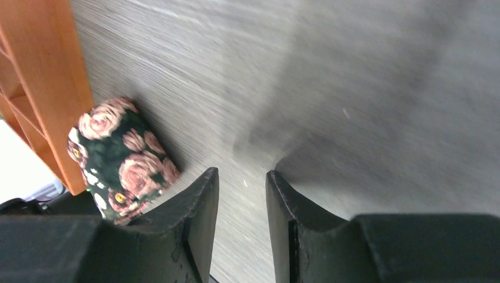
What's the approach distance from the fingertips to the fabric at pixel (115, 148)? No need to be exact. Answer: About 0.03 m.
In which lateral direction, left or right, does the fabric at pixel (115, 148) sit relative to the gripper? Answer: Left.
